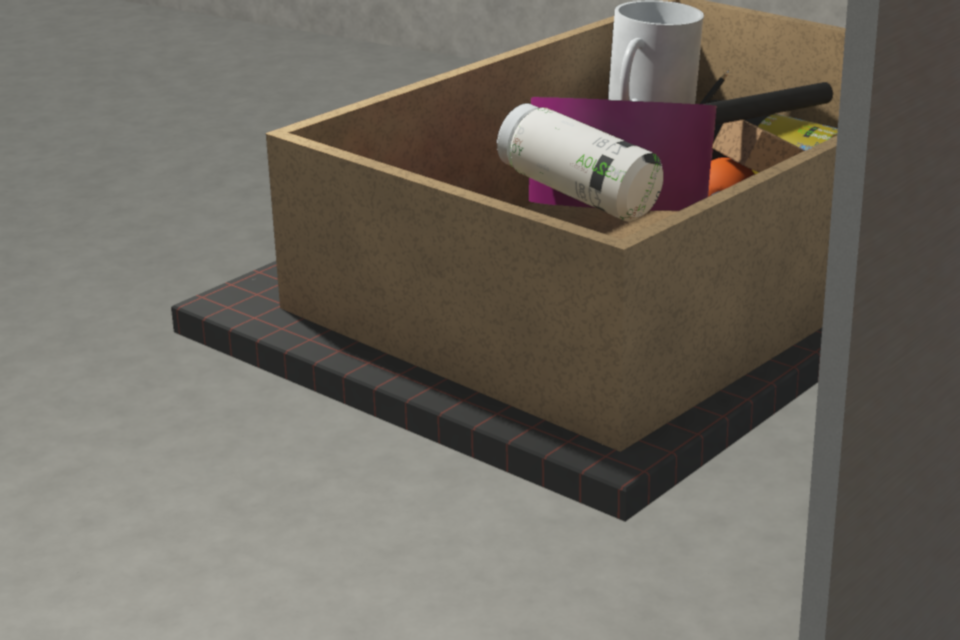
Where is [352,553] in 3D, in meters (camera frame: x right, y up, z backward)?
(-0.200, -0.367, -2.581)

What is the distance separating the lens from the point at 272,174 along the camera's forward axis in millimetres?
1457

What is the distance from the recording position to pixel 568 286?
1.248 meters

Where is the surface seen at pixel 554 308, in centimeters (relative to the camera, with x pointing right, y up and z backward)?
(5.7, 0.9, -126.7)

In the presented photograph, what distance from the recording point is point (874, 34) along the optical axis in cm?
94.4

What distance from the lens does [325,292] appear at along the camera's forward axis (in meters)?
1.462

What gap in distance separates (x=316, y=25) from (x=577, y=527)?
2.978 metres

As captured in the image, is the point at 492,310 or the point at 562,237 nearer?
the point at 562,237

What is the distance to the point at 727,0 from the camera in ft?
14.528

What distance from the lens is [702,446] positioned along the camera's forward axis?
1.293m

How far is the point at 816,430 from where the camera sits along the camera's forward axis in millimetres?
1071

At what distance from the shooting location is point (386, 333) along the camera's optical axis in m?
1.421

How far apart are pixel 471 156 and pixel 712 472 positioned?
4.203 feet

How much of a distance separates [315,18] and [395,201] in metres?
3.998

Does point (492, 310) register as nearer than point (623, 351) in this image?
No

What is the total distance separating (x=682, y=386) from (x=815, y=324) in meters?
0.197

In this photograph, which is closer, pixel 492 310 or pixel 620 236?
pixel 492 310
